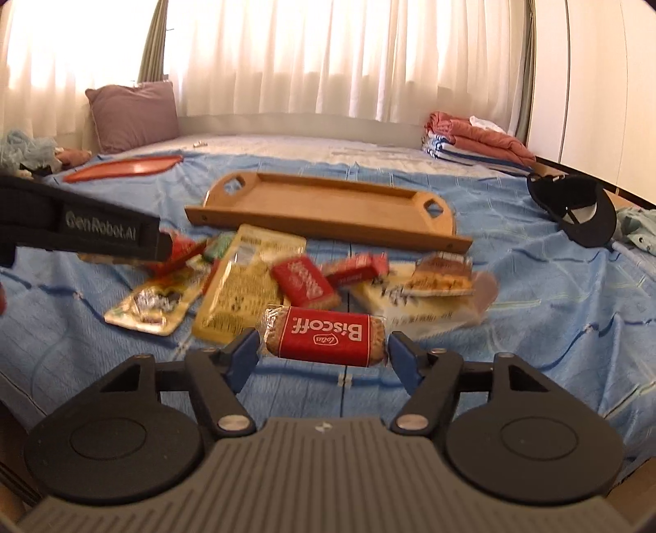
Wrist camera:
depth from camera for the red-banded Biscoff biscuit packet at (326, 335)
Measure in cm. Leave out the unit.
13.1
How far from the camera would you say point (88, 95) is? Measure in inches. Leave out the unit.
38.5
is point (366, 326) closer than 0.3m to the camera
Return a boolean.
true
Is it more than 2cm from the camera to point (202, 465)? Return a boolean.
true
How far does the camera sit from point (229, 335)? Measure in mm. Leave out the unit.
196
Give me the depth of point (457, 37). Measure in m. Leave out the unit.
1.328
